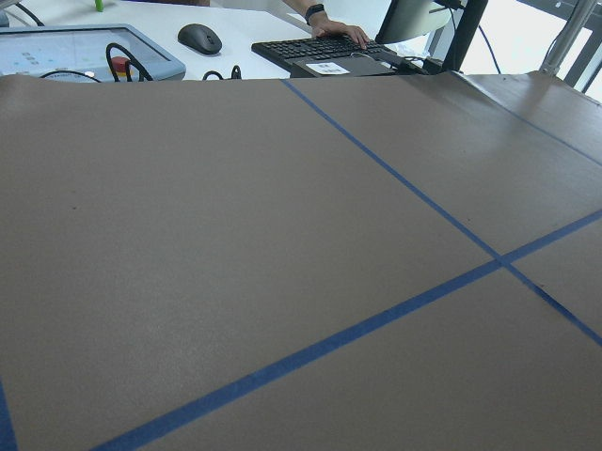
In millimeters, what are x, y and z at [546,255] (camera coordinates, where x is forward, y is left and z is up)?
(454, -256, -29)

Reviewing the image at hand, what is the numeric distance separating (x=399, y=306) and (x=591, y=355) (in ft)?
0.542

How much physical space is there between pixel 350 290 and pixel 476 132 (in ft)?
1.423

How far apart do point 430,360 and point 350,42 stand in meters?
0.930

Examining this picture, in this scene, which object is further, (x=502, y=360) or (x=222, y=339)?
(x=502, y=360)

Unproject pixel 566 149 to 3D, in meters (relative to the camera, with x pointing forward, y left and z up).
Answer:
(0.701, -0.428, 0.125)

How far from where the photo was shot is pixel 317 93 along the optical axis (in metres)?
0.634

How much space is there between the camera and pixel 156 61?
2.495 feet

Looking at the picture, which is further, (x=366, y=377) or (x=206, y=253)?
(x=206, y=253)

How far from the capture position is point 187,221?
0.365 metres

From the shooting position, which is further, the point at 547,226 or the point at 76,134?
the point at 547,226

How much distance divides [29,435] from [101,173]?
231mm

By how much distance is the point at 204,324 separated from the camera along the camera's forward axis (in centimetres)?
29.2

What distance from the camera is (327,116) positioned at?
0.584 meters

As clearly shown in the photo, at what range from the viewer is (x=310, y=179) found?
457 millimetres

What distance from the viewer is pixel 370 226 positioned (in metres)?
0.419

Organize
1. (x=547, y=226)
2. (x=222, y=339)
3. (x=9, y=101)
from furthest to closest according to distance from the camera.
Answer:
1. (x=547, y=226)
2. (x=9, y=101)
3. (x=222, y=339)

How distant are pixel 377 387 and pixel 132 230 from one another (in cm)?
21.7

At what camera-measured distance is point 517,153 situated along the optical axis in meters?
0.637

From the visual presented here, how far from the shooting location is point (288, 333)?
302 millimetres

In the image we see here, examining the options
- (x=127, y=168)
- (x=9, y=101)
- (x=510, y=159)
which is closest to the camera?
(x=127, y=168)

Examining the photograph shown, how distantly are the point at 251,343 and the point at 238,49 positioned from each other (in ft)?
2.641

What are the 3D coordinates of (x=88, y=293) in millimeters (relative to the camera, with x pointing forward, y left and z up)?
(290, 141, -44)
